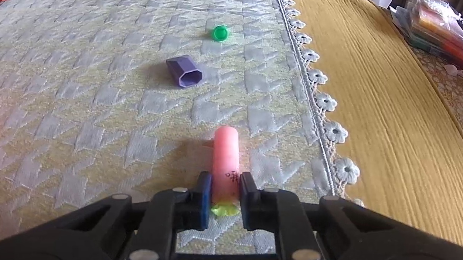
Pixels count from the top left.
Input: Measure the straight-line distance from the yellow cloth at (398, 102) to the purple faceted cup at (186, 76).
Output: Around 21.0 cm.
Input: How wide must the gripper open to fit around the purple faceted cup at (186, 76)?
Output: 2.3 cm wide.
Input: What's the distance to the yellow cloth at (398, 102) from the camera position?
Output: Approximately 24.1 cm.
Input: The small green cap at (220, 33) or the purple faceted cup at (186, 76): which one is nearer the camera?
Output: I'd say the purple faceted cup.
